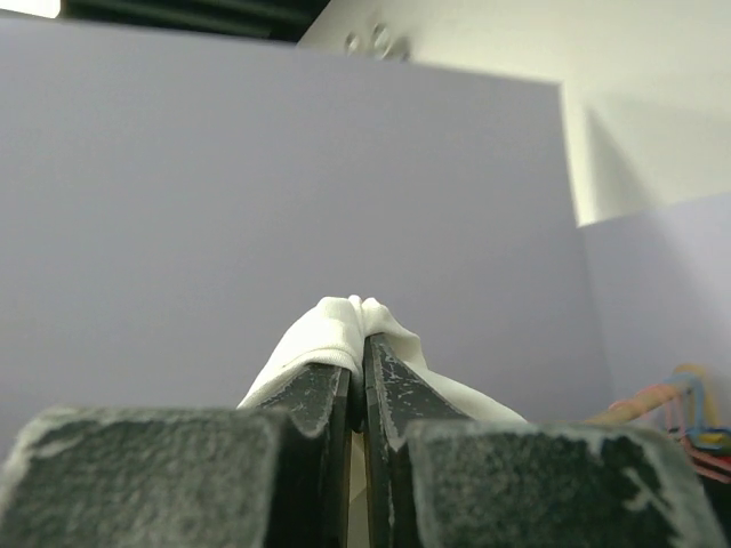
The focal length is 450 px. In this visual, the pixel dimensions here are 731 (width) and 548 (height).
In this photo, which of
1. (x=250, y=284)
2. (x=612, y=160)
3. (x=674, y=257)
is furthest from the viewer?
(x=612, y=160)

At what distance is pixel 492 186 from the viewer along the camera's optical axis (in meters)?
0.867

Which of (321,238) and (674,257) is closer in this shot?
(321,238)

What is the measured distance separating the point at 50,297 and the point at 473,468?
24.45 inches

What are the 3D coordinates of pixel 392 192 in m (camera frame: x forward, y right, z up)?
(0.762, 0.048, 0.144)

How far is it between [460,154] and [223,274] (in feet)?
1.615

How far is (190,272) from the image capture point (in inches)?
23.67

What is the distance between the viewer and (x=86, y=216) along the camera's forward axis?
1.811 feet

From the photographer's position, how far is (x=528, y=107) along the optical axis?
93.8 centimetres

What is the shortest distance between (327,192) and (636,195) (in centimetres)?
73.5

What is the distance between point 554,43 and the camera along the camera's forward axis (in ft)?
3.829

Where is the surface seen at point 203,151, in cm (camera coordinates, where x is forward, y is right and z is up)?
(62.6, -22.5, 17.7)

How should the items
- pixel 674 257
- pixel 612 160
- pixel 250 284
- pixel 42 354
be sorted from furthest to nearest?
pixel 612 160 > pixel 674 257 > pixel 250 284 > pixel 42 354

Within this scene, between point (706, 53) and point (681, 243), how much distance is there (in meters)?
0.416

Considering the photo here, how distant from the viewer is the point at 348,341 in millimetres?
121

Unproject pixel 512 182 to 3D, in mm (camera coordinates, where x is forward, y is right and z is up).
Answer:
(892, 296, 190)

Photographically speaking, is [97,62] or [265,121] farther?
[265,121]

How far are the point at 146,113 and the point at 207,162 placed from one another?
3.84 inches

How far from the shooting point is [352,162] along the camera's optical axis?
0.733 meters

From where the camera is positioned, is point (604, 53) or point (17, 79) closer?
point (17, 79)

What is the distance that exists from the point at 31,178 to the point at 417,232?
551 mm

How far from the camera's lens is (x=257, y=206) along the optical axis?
653 millimetres

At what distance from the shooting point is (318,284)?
2.236 feet
